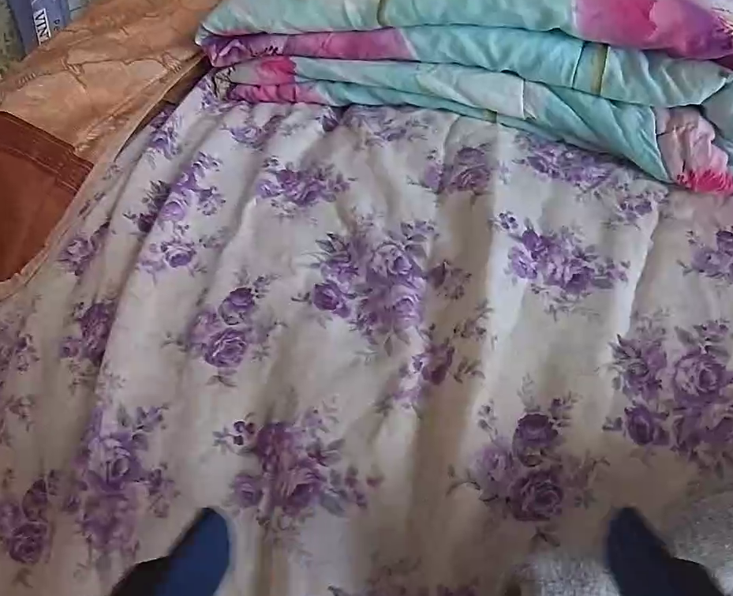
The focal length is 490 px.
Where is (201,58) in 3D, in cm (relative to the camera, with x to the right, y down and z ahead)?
(-15.5, -22.7, 39.5)

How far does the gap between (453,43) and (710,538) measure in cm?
29.6

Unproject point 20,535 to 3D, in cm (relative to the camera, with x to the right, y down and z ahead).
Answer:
(-16.5, 9.8, 16.2)

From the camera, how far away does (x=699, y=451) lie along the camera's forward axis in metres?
0.150

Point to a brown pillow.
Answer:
(26, 164)

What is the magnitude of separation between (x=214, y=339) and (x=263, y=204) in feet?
0.298

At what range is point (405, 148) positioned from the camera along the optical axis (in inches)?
11.19

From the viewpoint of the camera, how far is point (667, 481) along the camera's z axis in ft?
0.481

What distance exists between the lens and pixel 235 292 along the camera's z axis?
229 mm

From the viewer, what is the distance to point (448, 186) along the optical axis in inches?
10.01

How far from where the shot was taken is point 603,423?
166 millimetres

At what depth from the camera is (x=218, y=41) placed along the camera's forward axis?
1.179 ft

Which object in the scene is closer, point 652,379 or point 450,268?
point 652,379

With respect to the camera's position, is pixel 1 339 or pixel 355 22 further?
pixel 355 22

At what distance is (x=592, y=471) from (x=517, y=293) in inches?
3.25

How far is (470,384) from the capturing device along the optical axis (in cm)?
17.7

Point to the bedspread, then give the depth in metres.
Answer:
(342,338), 0.204 metres

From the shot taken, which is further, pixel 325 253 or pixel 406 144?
pixel 406 144

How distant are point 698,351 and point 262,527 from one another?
195 millimetres
